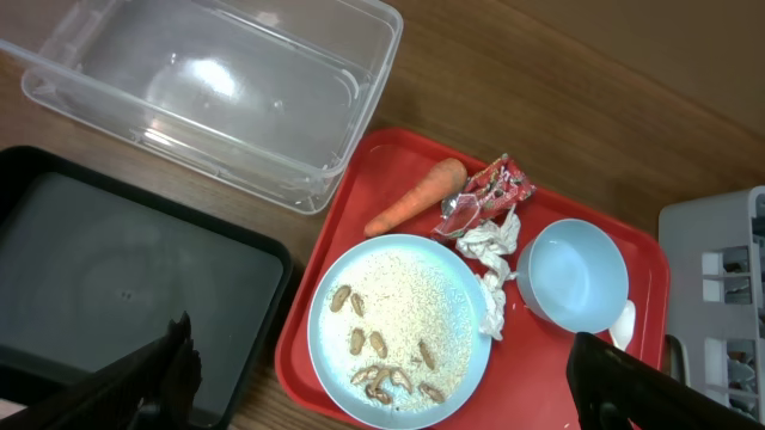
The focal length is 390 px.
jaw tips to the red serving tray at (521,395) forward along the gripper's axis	21 centimeters
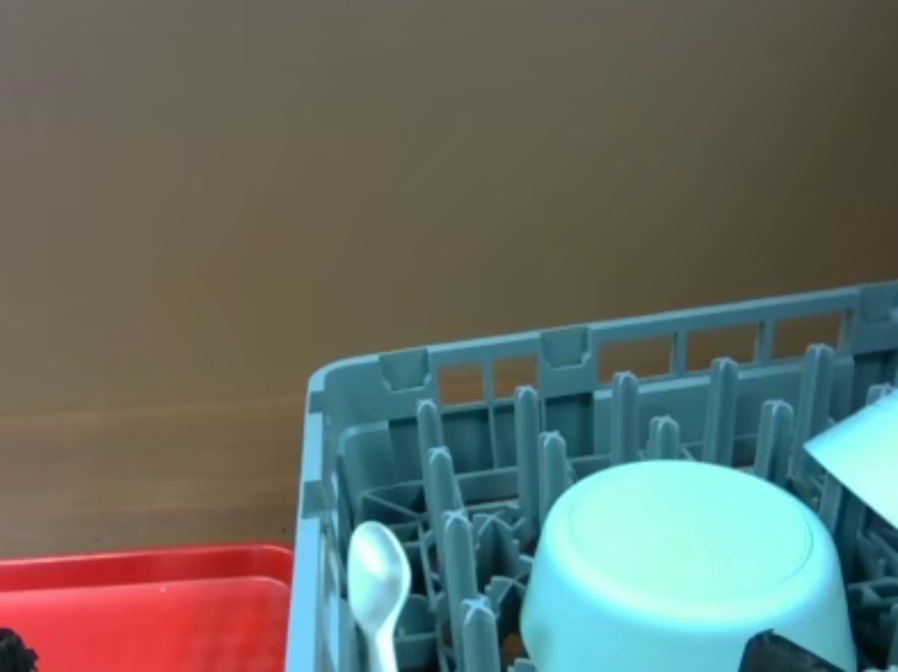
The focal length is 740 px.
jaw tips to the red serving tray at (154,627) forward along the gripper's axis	23 centimeters
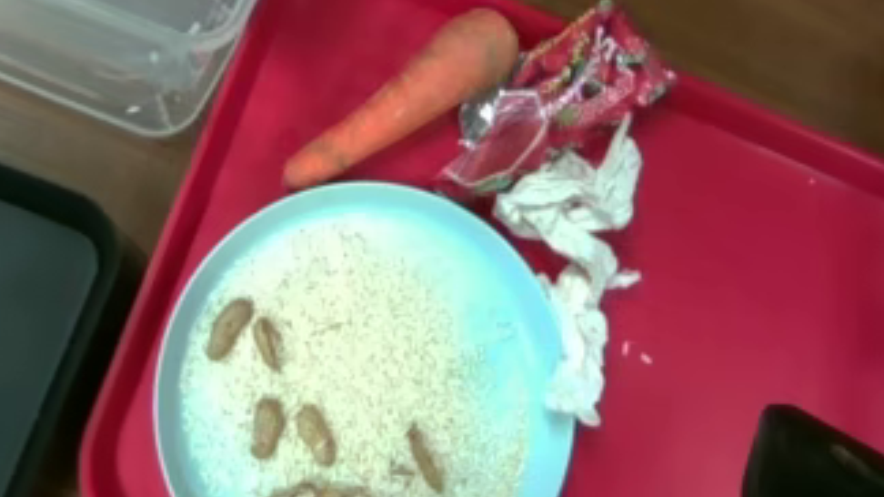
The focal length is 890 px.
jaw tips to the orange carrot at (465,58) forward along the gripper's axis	32 centimeters
